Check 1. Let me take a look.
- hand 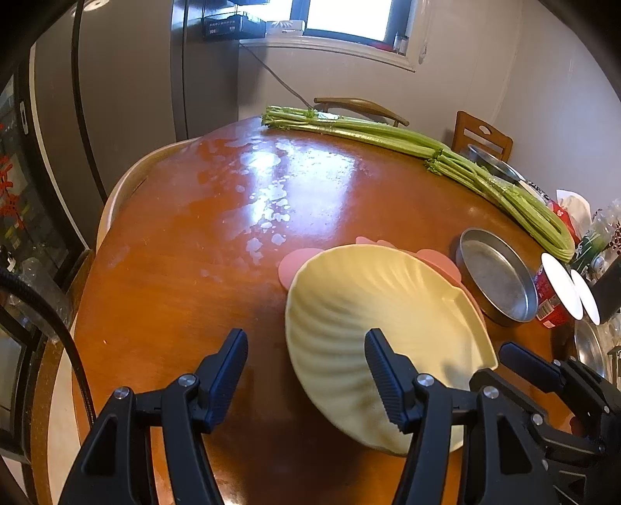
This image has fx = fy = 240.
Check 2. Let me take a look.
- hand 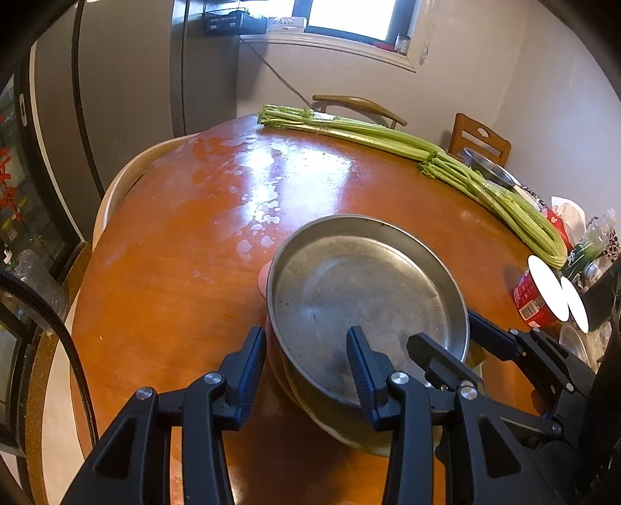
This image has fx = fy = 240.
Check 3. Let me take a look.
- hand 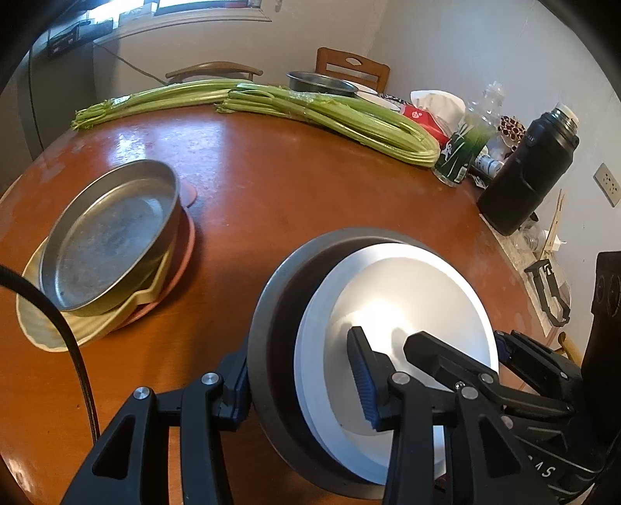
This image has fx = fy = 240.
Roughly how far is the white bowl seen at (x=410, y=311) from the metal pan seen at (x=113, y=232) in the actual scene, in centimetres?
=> roughly 21.3 cm
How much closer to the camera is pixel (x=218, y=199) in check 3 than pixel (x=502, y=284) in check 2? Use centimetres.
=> 3.6 cm
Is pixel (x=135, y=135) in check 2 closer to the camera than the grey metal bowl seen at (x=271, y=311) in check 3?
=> no
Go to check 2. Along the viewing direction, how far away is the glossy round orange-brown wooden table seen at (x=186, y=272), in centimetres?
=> roughly 18.8 cm
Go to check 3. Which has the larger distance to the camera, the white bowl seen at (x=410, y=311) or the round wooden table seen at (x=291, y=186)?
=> the round wooden table
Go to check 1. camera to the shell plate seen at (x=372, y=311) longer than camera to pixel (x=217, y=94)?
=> no
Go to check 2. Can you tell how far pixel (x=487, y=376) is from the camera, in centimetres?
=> roughly 16.6 cm
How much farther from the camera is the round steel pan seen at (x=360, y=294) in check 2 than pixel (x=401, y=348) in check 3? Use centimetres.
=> 2.5 cm
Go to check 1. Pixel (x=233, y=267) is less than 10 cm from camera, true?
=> no
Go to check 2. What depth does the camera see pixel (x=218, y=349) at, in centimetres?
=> roughly 15.4 cm
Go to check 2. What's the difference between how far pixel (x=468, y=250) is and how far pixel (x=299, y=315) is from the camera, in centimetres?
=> roughly 14.1 cm
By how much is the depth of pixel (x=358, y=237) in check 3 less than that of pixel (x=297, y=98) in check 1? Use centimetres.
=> 89.5 cm
